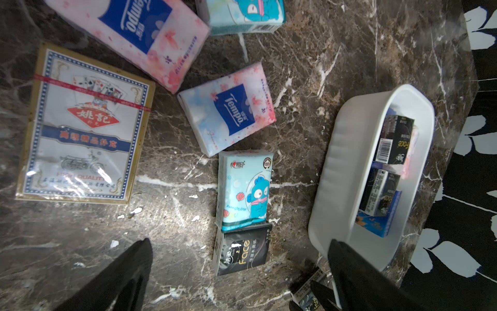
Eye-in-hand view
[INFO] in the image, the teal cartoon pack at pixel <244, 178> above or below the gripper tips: above
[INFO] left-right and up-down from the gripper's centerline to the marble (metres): 0.139 to the right, 0.097 up
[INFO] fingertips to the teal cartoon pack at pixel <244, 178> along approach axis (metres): 0.072
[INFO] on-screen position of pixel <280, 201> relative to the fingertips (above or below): above
